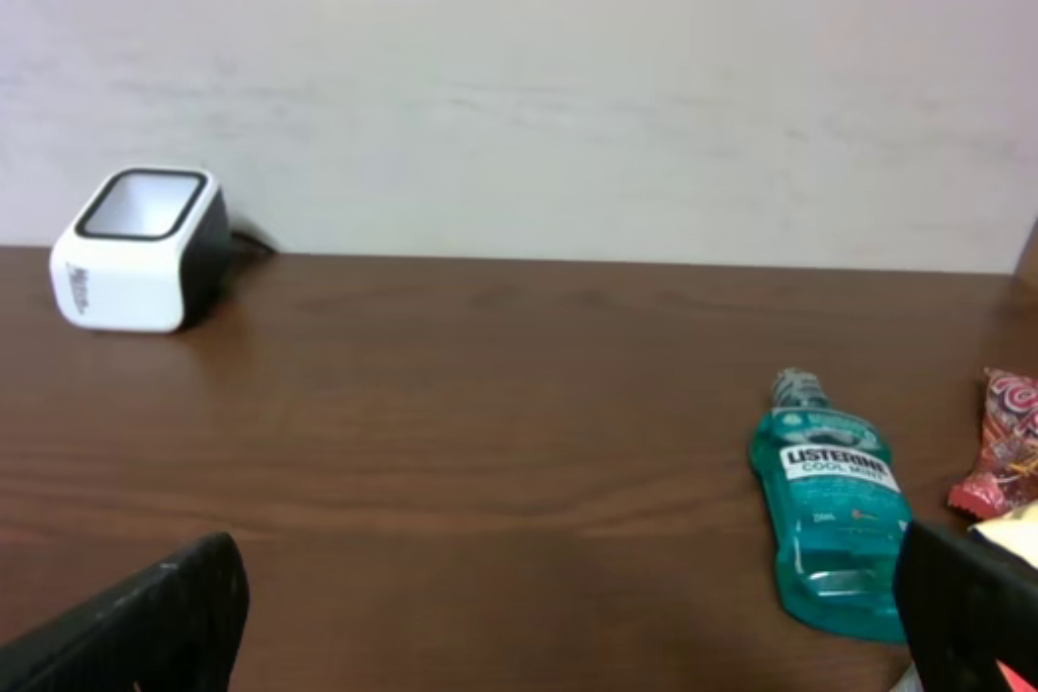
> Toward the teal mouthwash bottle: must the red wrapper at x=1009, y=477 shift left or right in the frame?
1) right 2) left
2
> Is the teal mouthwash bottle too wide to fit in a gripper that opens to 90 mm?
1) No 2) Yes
1
